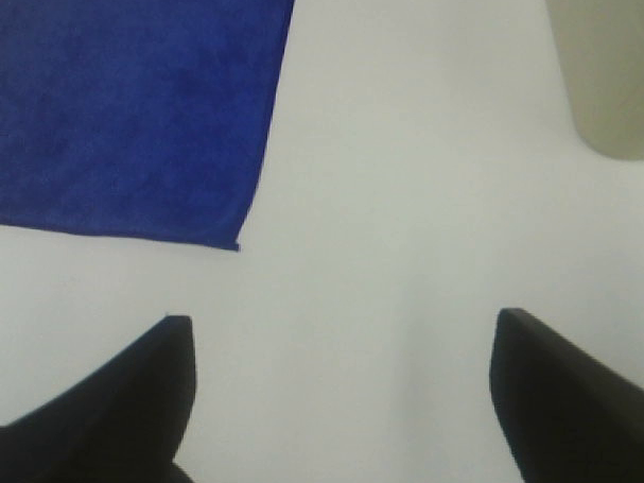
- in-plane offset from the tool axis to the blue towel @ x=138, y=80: left 5.2 in, up 1.0 in
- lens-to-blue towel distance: 14.5 in
